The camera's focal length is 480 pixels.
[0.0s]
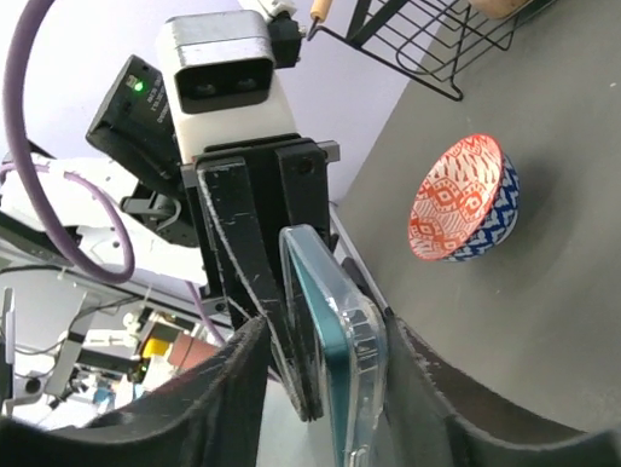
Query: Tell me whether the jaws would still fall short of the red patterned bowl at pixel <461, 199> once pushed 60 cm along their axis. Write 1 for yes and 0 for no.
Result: 0
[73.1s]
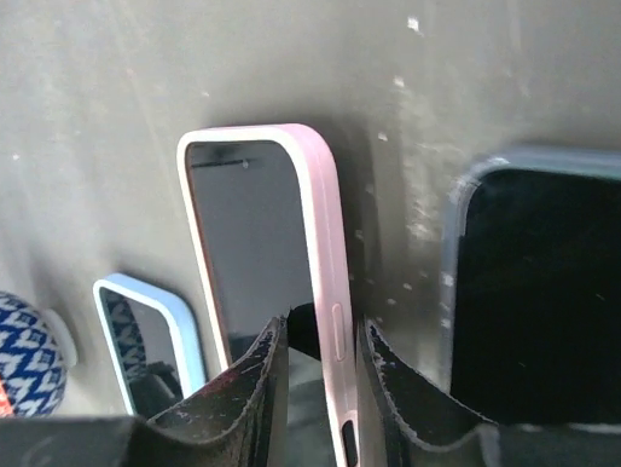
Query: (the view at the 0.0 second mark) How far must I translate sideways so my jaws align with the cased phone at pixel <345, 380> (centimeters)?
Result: right by 0.5 cm
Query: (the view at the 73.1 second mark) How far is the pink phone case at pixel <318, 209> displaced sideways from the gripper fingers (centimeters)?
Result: left by 0.2 cm
